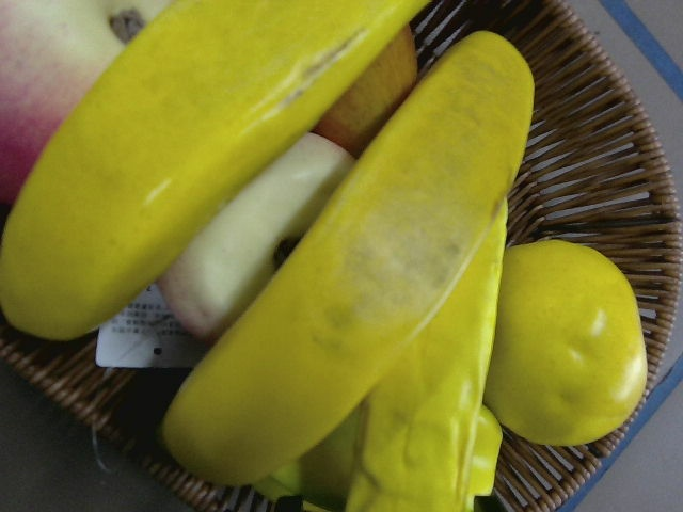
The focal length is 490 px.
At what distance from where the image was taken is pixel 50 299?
116 millimetres

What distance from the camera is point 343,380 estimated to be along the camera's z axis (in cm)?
11.3

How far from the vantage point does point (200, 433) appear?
0.121 metres

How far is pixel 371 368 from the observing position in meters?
0.114

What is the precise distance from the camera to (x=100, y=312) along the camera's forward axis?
12.3 cm

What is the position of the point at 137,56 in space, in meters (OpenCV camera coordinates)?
(-0.043, -0.042, 0.104)

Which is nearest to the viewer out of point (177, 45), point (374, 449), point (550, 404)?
point (177, 45)

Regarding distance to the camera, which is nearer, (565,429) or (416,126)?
(416,126)

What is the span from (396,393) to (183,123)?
8.3cm

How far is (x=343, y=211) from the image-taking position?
0.116 metres

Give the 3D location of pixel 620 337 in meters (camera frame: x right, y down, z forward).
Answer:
(0.093, 0.028, 0.166)

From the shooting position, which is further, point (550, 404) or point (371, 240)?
point (550, 404)

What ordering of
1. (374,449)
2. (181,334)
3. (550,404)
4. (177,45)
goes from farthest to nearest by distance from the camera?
(181,334), (550,404), (374,449), (177,45)

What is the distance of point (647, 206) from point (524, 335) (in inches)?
3.54

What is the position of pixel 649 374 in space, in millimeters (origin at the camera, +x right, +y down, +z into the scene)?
(130, 51, 208)

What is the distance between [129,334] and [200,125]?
116 millimetres

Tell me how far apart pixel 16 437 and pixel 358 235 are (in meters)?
0.182

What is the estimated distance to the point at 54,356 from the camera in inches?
6.80

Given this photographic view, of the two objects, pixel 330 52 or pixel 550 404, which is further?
pixel 550 404

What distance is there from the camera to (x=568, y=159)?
0.218 m

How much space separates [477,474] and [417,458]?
0.197ft

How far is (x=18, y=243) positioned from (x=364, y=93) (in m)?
0.109

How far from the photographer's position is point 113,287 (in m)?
0.116
